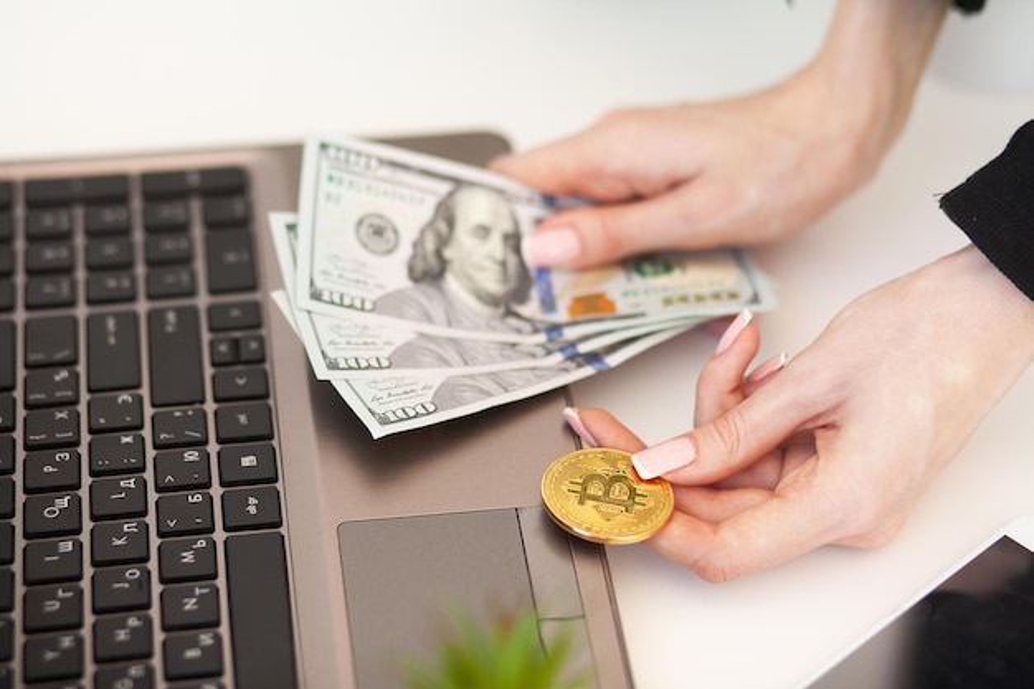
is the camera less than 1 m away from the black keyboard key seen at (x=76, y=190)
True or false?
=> true
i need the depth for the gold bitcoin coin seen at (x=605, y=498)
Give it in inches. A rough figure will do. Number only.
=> 22
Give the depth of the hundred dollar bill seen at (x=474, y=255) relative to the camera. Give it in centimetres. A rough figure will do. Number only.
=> 63
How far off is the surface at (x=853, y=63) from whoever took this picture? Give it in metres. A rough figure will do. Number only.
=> 0.65
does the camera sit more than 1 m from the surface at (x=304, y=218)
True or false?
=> false
